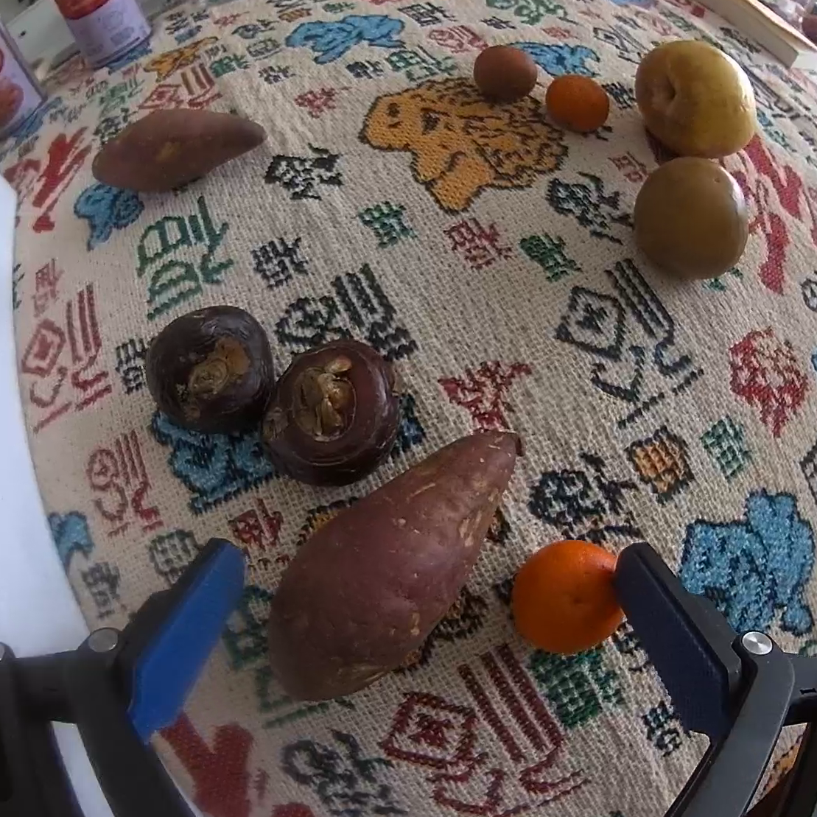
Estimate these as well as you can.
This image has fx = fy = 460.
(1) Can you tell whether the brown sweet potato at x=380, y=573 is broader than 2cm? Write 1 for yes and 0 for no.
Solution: 1
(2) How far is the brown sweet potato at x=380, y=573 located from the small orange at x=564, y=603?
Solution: 5.0cm
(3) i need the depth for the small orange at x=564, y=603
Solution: 10.9cm
